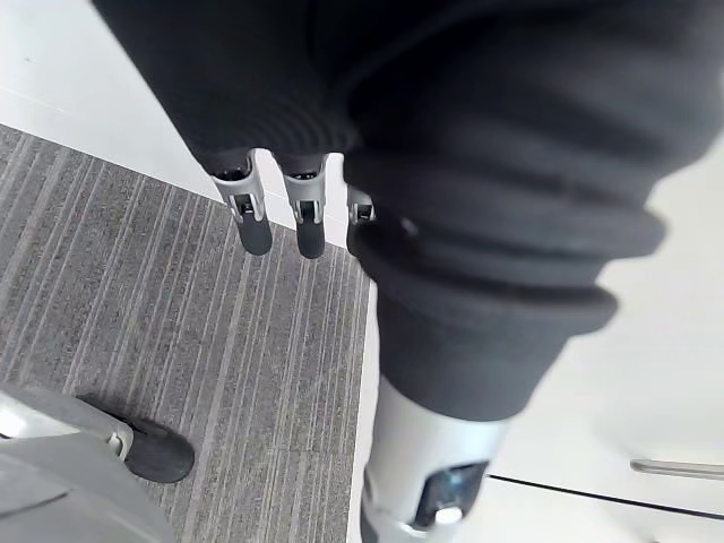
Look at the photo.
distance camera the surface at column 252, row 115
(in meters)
0.075 m
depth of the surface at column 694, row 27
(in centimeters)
4.1 cm
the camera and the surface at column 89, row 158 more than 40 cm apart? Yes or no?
yes
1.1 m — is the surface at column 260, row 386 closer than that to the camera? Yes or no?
yes
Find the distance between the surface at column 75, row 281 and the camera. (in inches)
19.5 in
